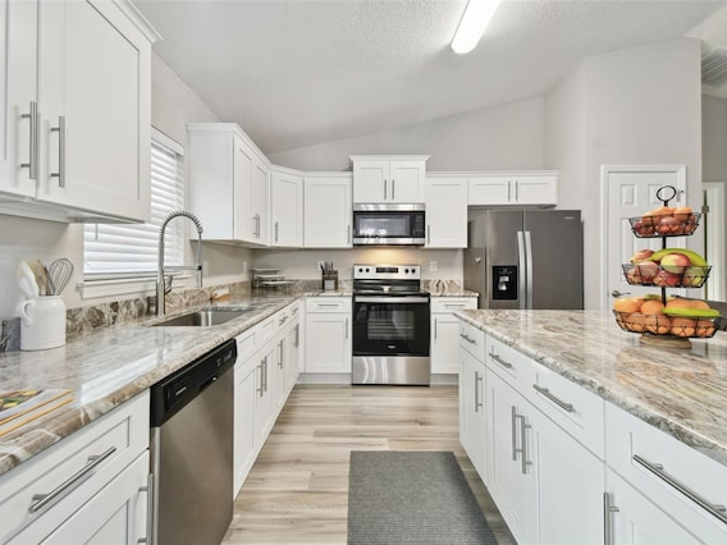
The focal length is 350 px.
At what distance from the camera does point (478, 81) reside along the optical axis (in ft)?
11.6

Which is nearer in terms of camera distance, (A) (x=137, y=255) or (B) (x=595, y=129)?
(A) (x=137, y=255)

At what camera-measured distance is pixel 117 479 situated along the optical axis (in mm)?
835

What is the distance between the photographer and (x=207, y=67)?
2359 mm

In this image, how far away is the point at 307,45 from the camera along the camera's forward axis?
7.76 ft

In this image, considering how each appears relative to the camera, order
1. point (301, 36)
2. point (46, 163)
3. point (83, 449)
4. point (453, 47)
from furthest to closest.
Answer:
point (453, 47), point (301, 36), point (46, 163), point (83, 449)

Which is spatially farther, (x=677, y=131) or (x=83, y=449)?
(x=677, y=131)

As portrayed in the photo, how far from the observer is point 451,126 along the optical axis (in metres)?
4.26

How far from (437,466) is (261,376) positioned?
1.19 meters

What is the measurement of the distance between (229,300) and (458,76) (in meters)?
2.91

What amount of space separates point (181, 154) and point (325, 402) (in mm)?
2314

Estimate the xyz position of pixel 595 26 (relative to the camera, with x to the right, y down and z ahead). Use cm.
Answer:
(191, -203, 296)

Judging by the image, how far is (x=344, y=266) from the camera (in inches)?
167

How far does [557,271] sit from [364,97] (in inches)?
97.0

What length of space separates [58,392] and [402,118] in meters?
3.97

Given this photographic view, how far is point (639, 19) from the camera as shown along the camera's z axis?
2983 millimetres

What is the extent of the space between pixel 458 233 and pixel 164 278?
2.85 meters

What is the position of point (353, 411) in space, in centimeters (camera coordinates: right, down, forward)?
(-8, 116, 295)

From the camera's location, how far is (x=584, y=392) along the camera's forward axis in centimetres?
96

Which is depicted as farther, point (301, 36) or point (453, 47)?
point (453, 47)

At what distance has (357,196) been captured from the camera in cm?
378

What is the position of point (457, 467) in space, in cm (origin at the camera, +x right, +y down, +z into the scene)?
(56, 117, 213)

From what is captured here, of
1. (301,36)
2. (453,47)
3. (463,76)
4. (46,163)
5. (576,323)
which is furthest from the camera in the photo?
(463,76)
